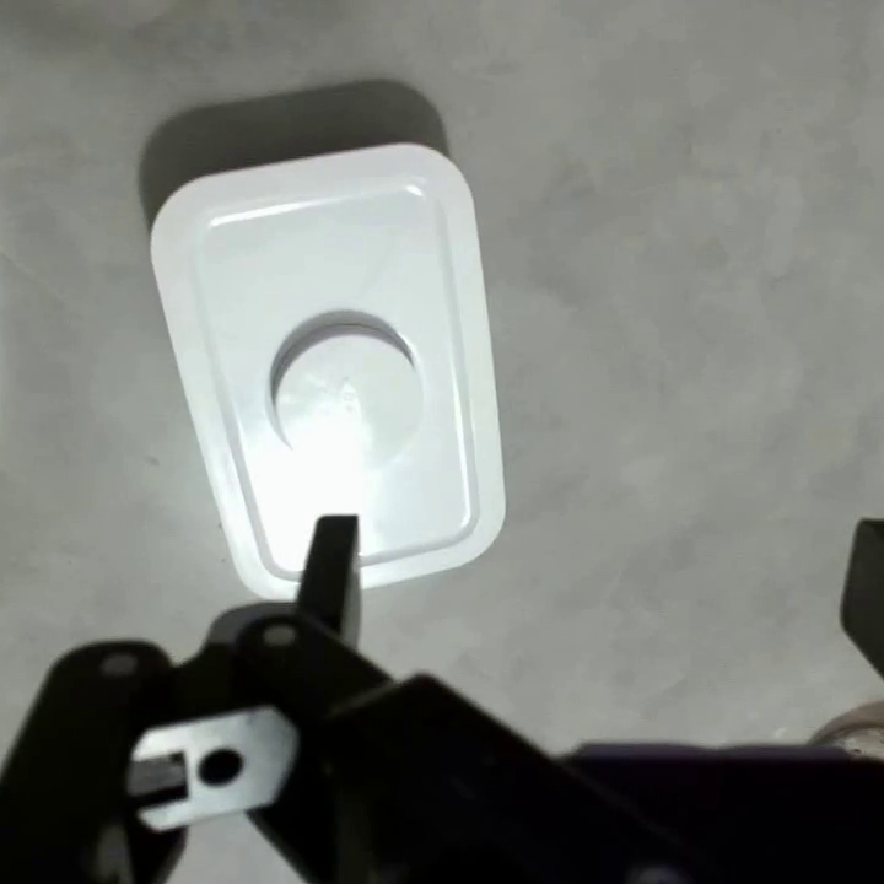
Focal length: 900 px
Operator: Let's figure out how wide the white lid at 313,249 is. (Unit: centimeters) Leave out the unit.
Robot: 10.2
Operator: Width of the round button at 346,382 please. (Unit: centimeters) Leave out the unit.
Robot: 4.8
Operator: Depth to the white lid at 313,249, please. (Unit: centimeters) Leave out the unit.
Robot: 28.5
Operator: What is the Euclidean distance between the round button at 346,382 and the white lid at 313,249, in centimeters? Leave out the unit.
Robot: 4.4
